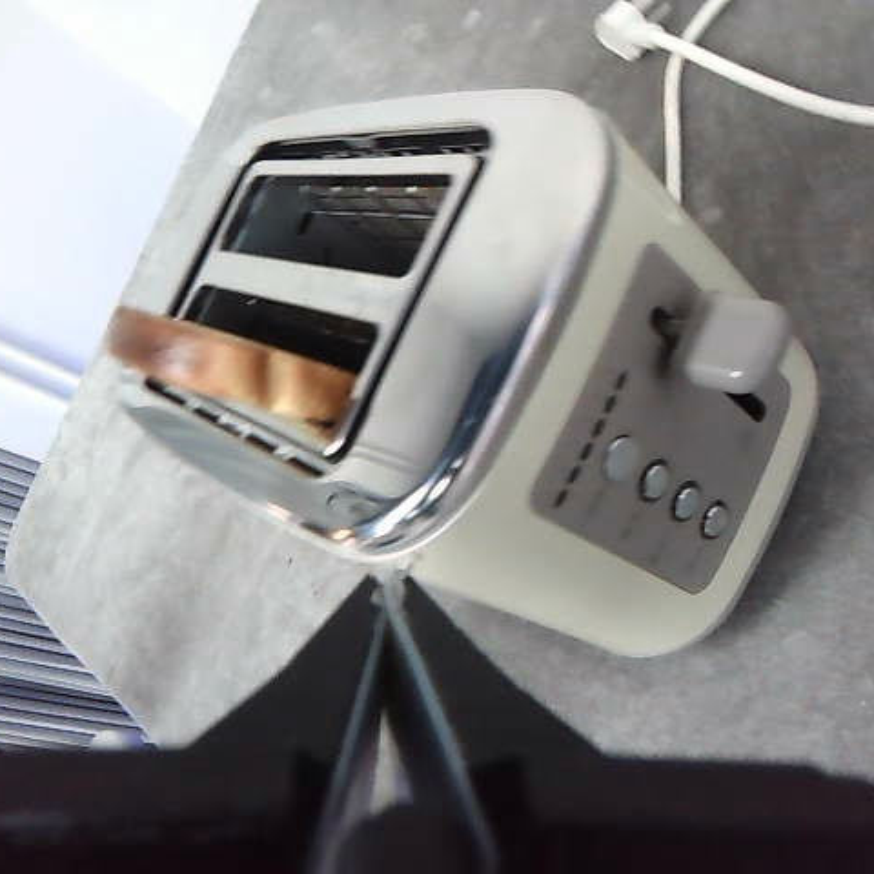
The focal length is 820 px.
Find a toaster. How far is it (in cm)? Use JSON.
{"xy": [563, 432], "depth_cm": 23.0}
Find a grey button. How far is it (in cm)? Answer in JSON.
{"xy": [685, 505], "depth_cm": 27.3}
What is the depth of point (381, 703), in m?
0.12
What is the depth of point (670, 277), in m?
0.24
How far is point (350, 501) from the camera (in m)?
0.24
